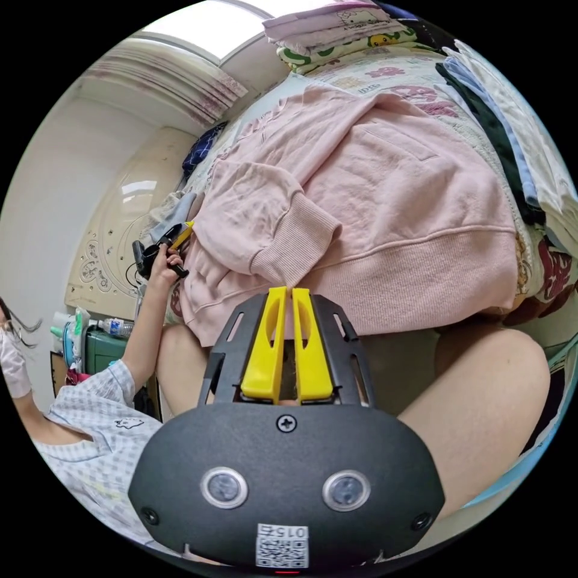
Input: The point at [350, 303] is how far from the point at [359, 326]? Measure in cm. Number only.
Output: 3.1
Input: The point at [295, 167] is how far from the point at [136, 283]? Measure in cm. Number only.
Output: 113.7
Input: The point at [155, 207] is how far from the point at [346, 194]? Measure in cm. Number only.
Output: 191.0
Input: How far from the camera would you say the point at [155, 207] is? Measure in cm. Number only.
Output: 128.5
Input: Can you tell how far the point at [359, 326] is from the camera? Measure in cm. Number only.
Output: 18.7
